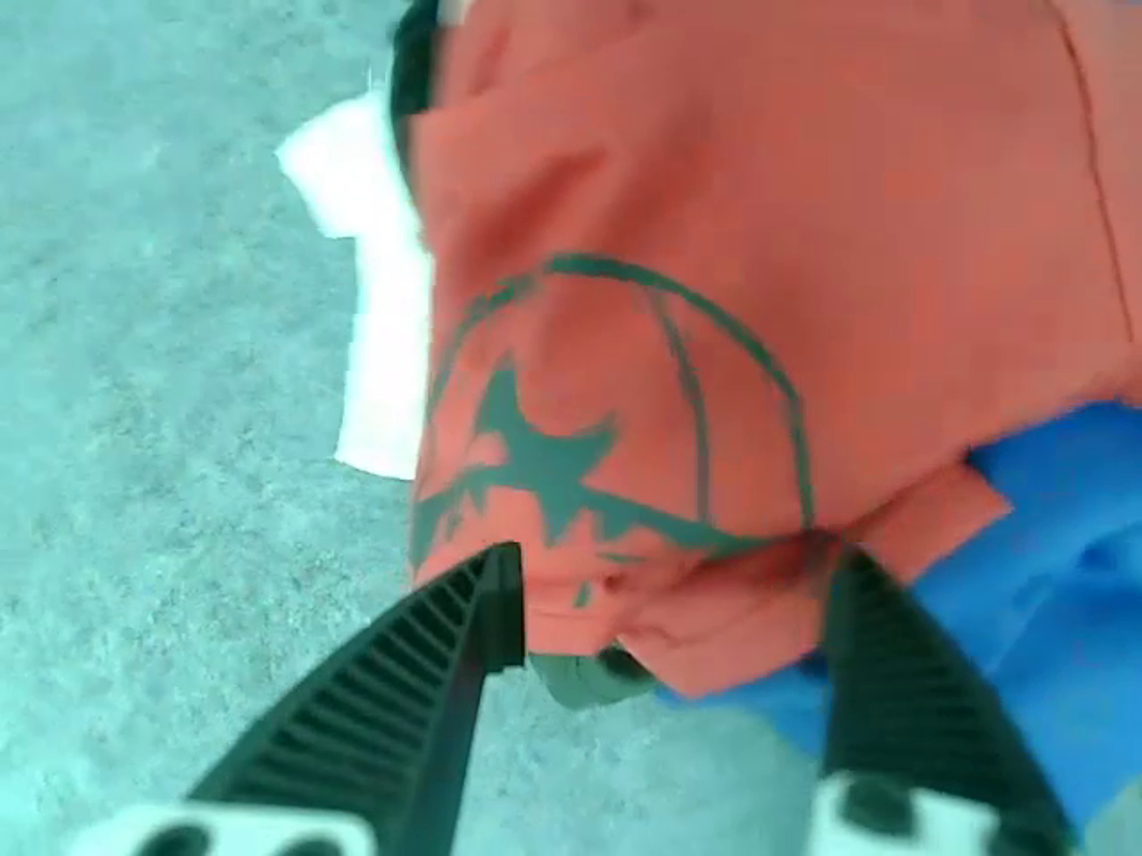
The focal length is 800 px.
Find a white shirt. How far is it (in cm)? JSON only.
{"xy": [377, 323], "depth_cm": 26.7}
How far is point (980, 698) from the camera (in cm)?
9.2
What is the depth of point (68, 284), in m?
0.29
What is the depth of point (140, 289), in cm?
28.5
